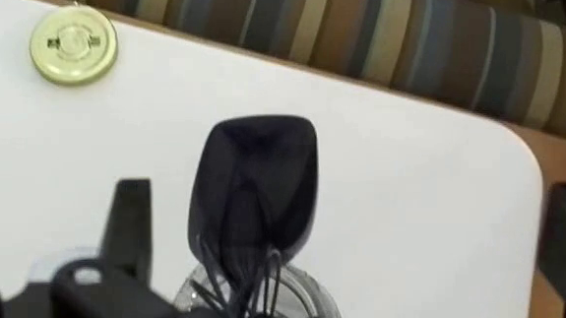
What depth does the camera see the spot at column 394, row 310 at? approximately 50.9 centimetres
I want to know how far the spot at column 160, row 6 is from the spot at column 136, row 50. approximately 9.8 centimetres
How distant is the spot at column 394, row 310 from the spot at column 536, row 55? approximately 28.8 centimetres
